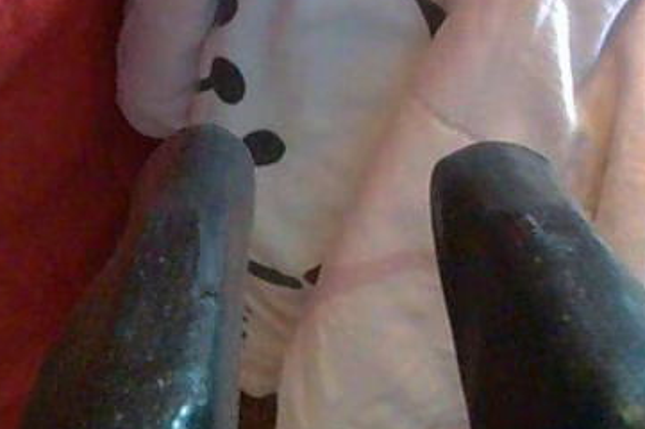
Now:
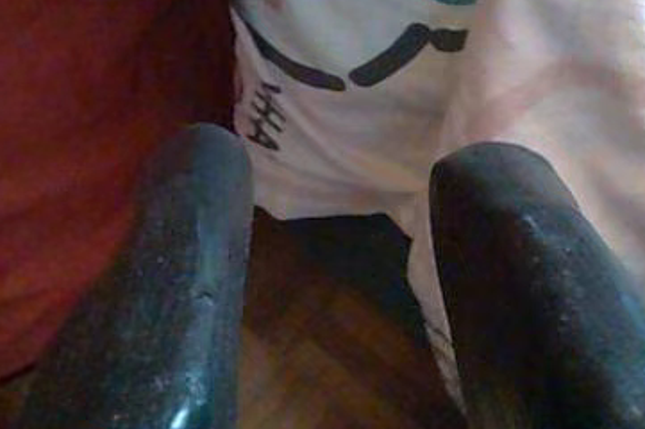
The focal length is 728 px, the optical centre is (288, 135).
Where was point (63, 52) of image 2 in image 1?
[35, 260]
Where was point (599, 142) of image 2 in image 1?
hidden
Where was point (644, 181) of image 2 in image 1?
hidden
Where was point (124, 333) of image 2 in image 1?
on the gripper
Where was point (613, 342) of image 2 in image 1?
on the gripper
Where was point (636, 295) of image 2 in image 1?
on the gripper
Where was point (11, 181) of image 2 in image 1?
out of view
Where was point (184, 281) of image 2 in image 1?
on the gripper
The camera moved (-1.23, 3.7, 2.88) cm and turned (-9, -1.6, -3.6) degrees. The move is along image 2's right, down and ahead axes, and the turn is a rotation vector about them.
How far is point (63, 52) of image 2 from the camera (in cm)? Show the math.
In image 1: (35, 260)
Lens distortion: small
With the camera's turn undone = (35, 260) rotated by (9, 1.6, 3.6) degrees = (57, 129)
Disparity in y = 129 - 52 = 77 px
Pixels from centre = 129 - 135 = -6 px
Depth = (focal length · move down - pixels from centre · move ahead) / disparity = (728 · 3.7 - (-6) · 2.88) / 77 = (2693.6 - (-17.28)) / 77 = 2710.88 / 77 = 35.2 cm
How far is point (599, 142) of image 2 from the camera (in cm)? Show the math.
In image 1: hidden, so can't triangulate
Depth ≈ 23.9 cm
